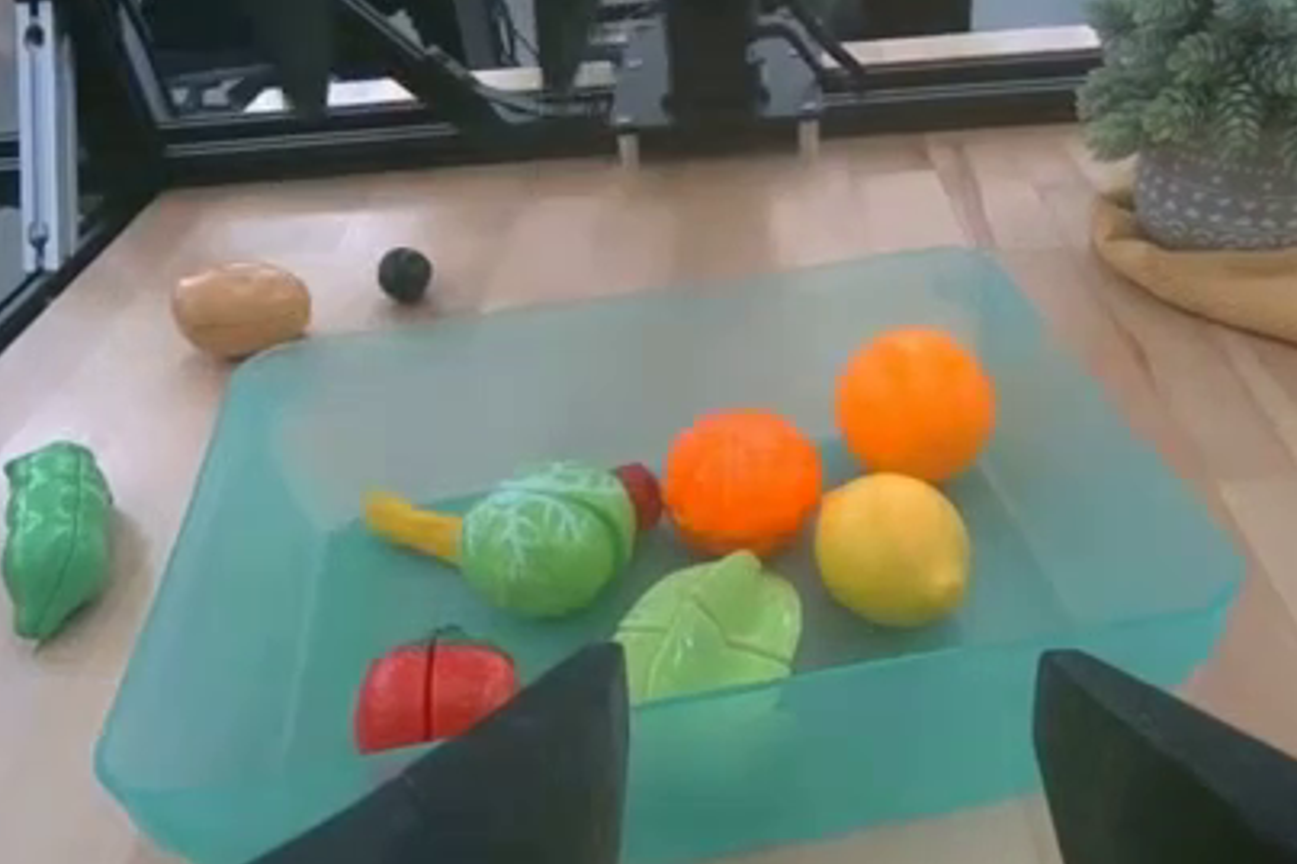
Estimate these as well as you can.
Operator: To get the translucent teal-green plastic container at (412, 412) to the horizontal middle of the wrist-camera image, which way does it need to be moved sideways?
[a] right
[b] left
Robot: a
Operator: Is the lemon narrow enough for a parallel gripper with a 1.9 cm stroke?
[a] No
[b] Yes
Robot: a
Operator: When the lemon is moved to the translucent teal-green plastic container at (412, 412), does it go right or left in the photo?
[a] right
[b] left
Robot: b
